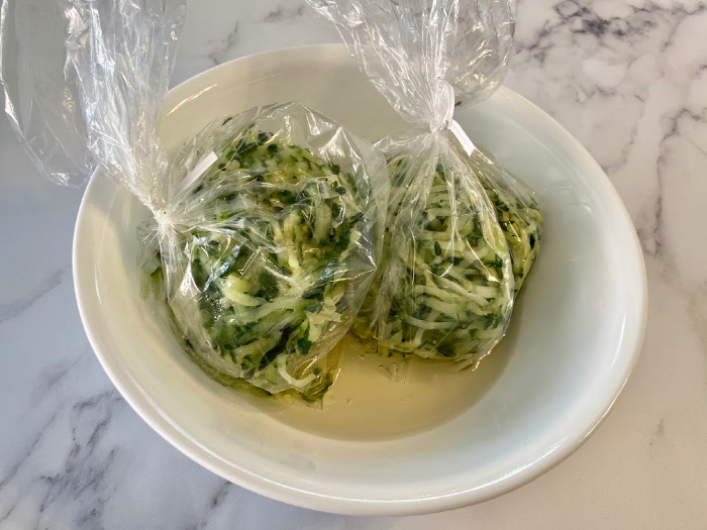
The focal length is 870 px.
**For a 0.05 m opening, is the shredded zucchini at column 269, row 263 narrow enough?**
no

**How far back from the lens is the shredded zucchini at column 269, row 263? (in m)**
around 0.354 m

